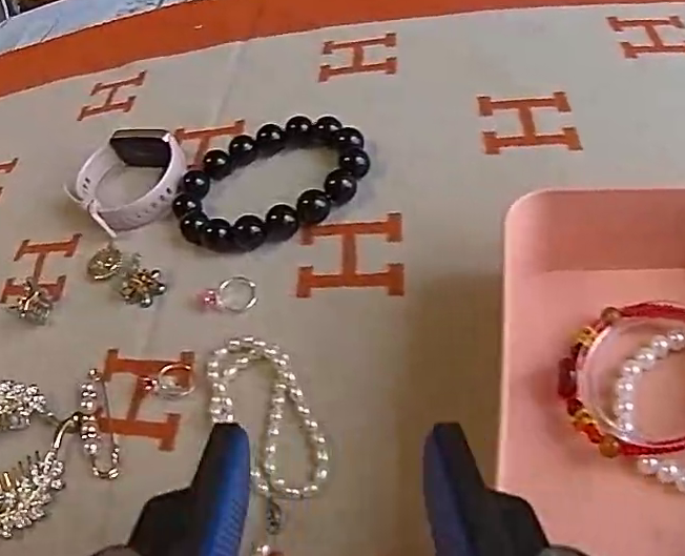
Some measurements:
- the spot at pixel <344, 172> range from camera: 28.8 cm
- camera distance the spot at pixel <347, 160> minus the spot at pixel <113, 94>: -11.5 cm
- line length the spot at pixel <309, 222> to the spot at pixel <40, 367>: 14.5 cm
